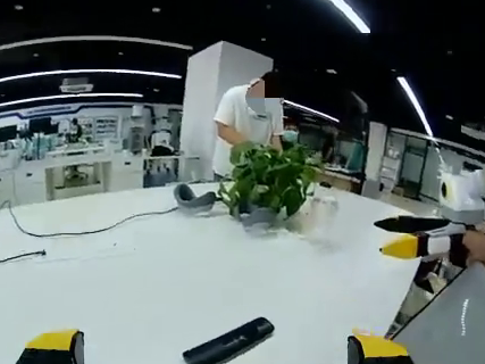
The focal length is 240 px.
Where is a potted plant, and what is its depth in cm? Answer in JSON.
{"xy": [270, 180], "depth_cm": 77.3}
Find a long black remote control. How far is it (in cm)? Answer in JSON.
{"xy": [205, 356], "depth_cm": 28.6}
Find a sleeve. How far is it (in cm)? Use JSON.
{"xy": [225, 110], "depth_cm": 146.4}
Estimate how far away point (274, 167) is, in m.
0.749
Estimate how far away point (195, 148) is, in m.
3.419
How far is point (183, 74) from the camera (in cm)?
412.1
